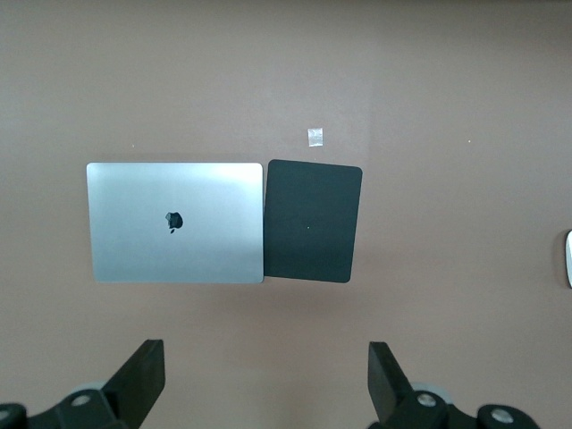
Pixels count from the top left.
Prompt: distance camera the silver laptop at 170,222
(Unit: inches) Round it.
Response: ~24 in

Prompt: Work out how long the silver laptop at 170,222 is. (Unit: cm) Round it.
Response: ~30 cm

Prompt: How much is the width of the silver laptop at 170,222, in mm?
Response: ~208 mm

